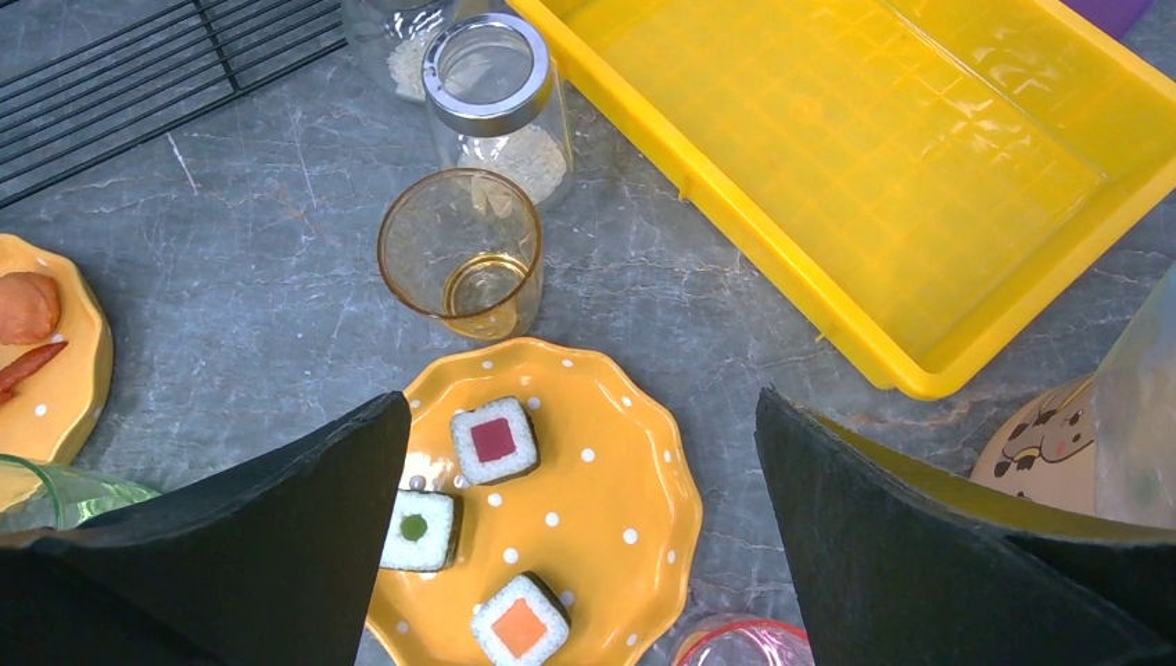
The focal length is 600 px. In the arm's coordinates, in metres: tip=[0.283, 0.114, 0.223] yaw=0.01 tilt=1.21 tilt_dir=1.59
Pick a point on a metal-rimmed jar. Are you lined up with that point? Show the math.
Metal-rimmed jar: pixel (487, 68)
Where the gripper would land if lowered vertically: (599, 477)
Gap right in the picture: about -0.054 m
Gap up in the picture: about 0.203 m
Picture right, in the arm's axes = (cos(yaw), sin(yaw)) = (cos(0.01), sin(0.01)) = (1.000, 0.010)
Picture up, in the arm's axes = (-sin(yaw), cos(yaw)) = (-0.010, 1.000)
Move = gap right * picture right + gap up * picture up = -0.054 * (1.000, 0.010) + 0.203 * (-0.010, 1.000) = (-0.056, 0.202) m
Target = tip + move = (0.283, 0.114) + (-0.056, 0.202) = (0.227, 0.316) m
Distance to move = sqrt((-0.056)^2 + 0.202^2) = 0.210 m
Lined up (within 0.02 m)? 0.210 >= 0.02, so no
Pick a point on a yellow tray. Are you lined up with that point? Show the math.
Yellow tray: pixel (917, 144)
Where the gripper would land if lowered vertically: (599, 477)
Gap right in the picture: about 0.219 m
Gap up in the picture: about 0.217 m
Picture right, in the arm's axes = (cos(yaw), sin(yaw)) = (cos(0.01), sin(0.01)) = (1.000, 0.010)
Picture up, in the arm's axes = (-sin(yaw), cos(yaw)) = (-0.010, 1.000)
Move = gap right * picture right + gap up * picture up = 0.219 * (1.000, 0.010) + 0.217 * (-0.010, 1.000) = (0.217, 0.219) m
Target = tip + move = (0.283, 0.114) + (0.217, 0.219) = (0.500, 0.333) m
Distance to move = sqrt(0.217^2 + 0.219^2) = 0.308 m
Lined up (within 0.02 m)? 0.308 >= 0.02, so no
